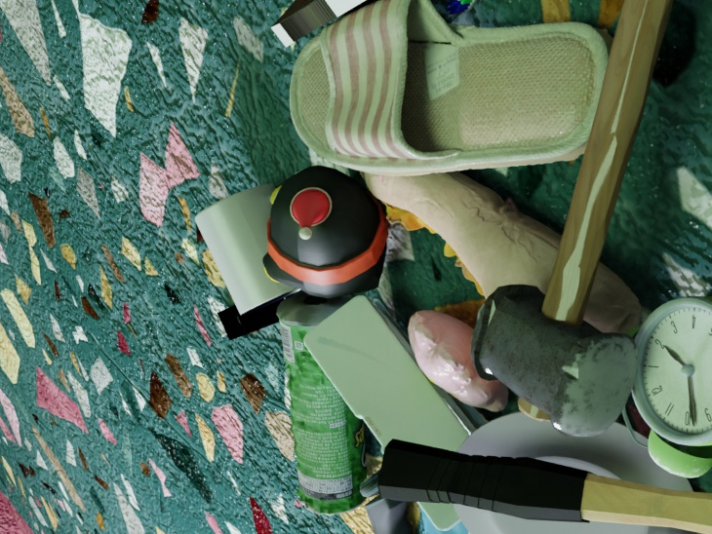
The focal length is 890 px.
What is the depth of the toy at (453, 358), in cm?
68.5
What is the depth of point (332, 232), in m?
0.656
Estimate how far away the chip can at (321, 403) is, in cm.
85.2
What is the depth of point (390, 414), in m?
0.705
